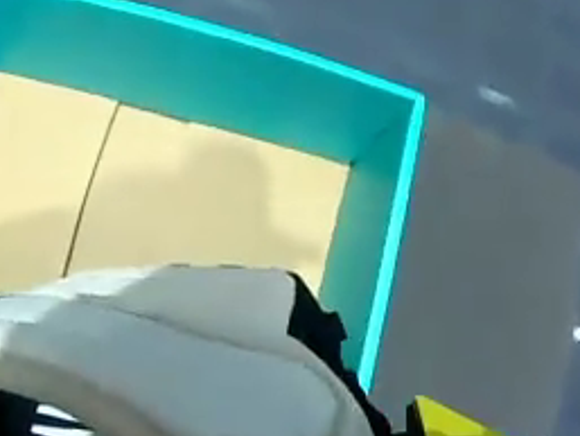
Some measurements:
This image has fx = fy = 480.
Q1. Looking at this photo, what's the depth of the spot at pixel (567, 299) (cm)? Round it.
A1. Roughly 45 centimetres

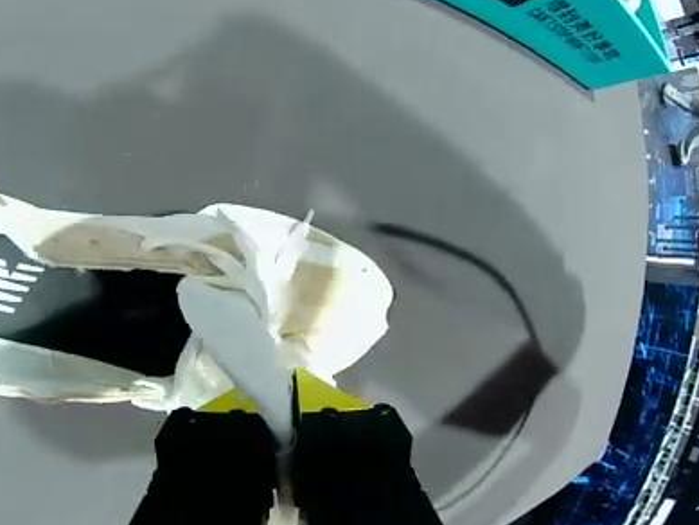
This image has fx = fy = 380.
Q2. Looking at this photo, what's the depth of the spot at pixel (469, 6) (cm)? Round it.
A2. Roughly 28 centimetres

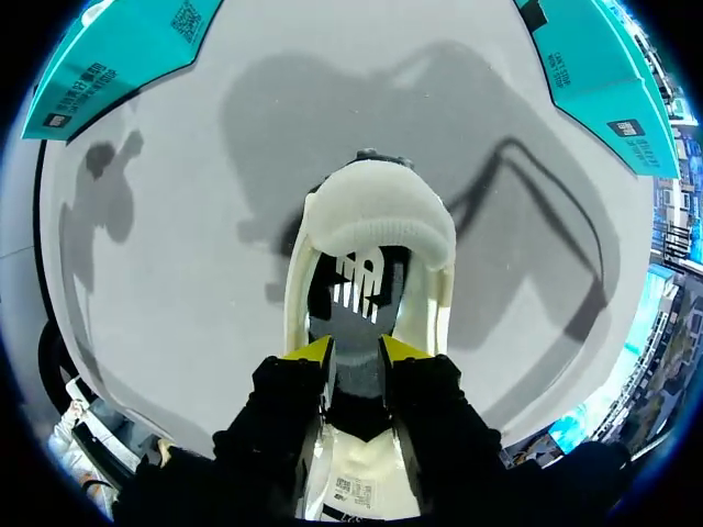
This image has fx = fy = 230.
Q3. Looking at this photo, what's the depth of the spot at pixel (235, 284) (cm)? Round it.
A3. Roughly 18 centimetres

